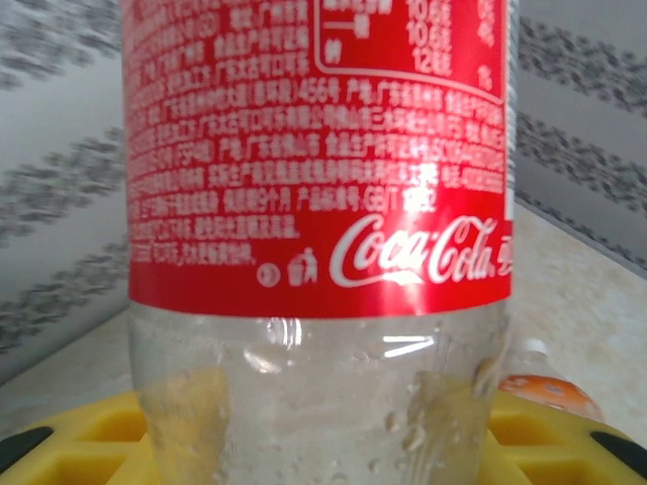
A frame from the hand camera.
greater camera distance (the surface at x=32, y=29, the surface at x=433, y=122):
surface at x=32, y=29
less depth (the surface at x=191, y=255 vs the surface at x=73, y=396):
surface at x=191, y=255
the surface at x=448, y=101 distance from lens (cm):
6
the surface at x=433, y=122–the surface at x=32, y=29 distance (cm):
38
